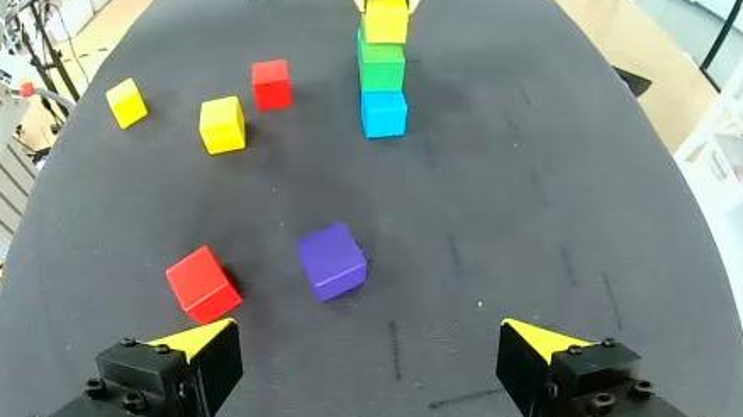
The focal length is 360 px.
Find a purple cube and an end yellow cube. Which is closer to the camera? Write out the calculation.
Purple cube: at (335, 263), depth ~ 18.6 cm
End yellow cube: at (389, 9), depth ~ 23.4 cm
Compare the depths: 18.6 < 23.4
Answer: purple cube
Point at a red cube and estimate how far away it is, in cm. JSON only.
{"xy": [204, 289], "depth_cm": 17.1}
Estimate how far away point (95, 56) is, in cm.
167.2
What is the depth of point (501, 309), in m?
0.207
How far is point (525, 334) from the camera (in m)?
0.087
